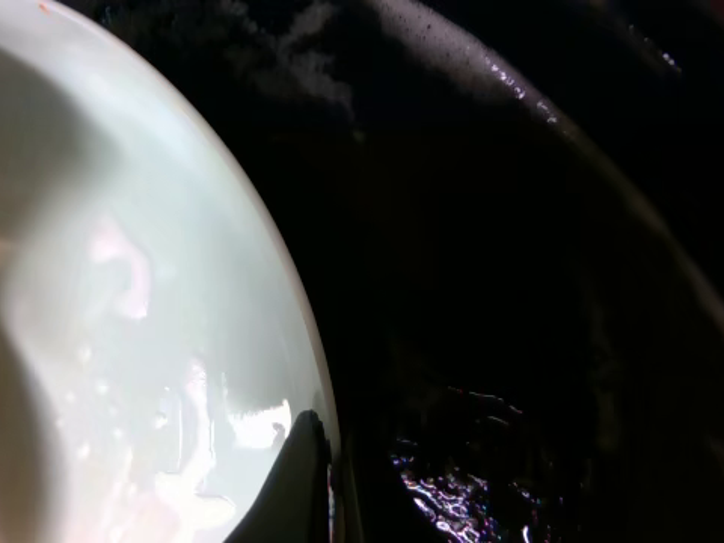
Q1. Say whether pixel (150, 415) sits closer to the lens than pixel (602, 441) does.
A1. No

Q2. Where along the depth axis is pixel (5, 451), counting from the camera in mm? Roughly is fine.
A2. 126

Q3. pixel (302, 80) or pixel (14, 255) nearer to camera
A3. pixel (302, 80)

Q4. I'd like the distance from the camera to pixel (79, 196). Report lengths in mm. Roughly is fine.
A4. 115

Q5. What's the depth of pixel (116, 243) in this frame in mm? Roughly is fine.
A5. 114

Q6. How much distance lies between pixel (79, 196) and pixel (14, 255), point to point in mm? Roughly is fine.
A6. 28

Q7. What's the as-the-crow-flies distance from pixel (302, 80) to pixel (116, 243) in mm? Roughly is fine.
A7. 60

